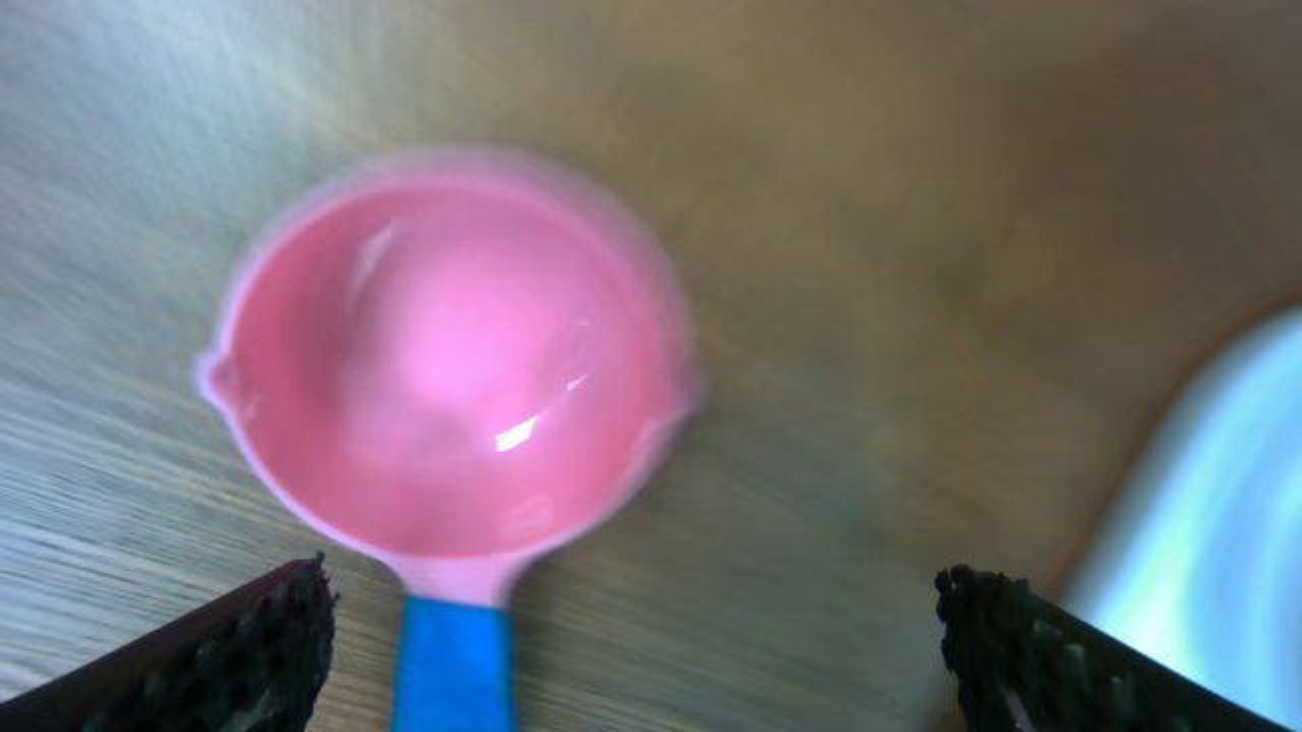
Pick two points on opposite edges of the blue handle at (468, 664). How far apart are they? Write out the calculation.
Physical size ~ 2.1 cm
Edges: (397, 664), (509, 664)
Apparent size = 509 - 397 = 112 px
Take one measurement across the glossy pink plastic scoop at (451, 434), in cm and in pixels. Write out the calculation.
Physical size ~ 8.3 cm
Edges: (226, 309), (601, 518)
Apparent size = sqrt((601 - 226)**2 + (518 - 309)**2) = 429 px
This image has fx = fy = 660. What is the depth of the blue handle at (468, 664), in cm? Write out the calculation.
Distance = focal length * physical size / apparent size = 660 * 2.1 / 112 = 12.4 cm
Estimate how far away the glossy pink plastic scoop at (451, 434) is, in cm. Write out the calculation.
Distance = focal length * physical size / apparent size = 660 * 8.3 / 429 = 12.8 cm
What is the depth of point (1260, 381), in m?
0.177
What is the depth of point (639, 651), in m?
0.159
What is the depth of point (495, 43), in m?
0.128
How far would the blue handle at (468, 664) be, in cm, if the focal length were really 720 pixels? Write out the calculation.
Distance = focal length * physical size / apparent size = 720 * 2.1 / 112 = 13.5 cm
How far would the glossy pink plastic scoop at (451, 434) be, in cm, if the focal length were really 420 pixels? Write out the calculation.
Distance = focal length * physical size / apparent size = 420 * 8.3 / 429 = 8.1 cm
